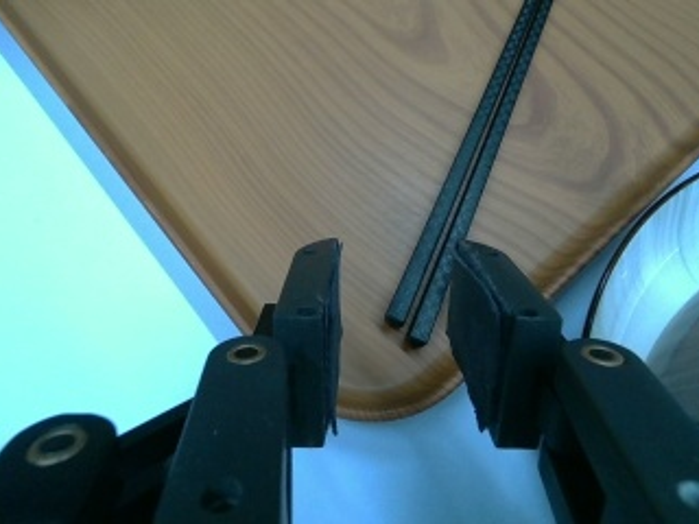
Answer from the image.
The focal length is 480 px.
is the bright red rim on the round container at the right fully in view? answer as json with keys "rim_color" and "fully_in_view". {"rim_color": "black, not bright red", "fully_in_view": false}
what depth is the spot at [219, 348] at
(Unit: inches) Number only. 2.8
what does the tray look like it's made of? it looks like wood, or something with a wood-grain finish.
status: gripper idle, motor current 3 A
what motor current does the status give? the status gives a motor current of 3 A.
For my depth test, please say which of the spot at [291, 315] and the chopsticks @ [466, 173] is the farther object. chopsticks @ [466, 173]
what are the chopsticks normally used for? they're normally used for picking up food and eating.
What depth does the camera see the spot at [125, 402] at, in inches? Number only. 5.4
